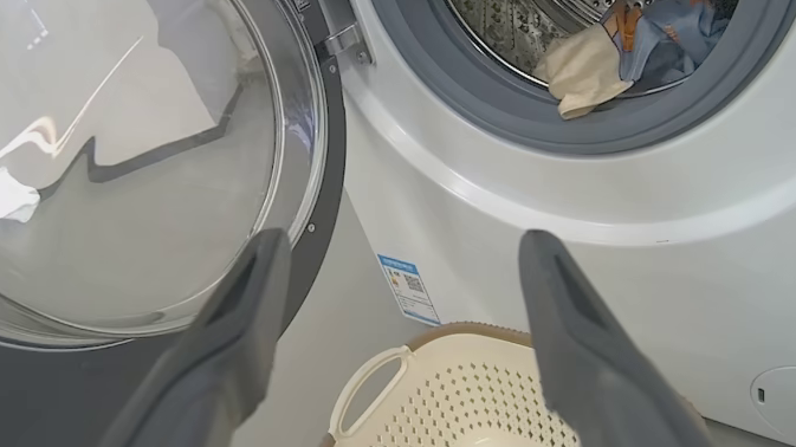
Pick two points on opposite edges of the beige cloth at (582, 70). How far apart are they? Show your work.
Real size ≈ 6.5 cm
Edges: (550, 90), (617, 51)
Size in the image = √((617 - 550)² + (90 - 51)²) = 78 px
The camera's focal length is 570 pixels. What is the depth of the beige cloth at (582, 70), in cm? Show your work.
Depth = focal length · real size / size in the image = 570 · 6.5 / 78 = 47.5 cm
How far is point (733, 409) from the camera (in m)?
0.47
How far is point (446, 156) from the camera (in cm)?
53.9
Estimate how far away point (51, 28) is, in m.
0.35
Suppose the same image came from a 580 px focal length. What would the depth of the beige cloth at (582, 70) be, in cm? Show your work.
Depth = focal length · real size / size in the image = 580 · 6.5 / 78 = 48.3 cm
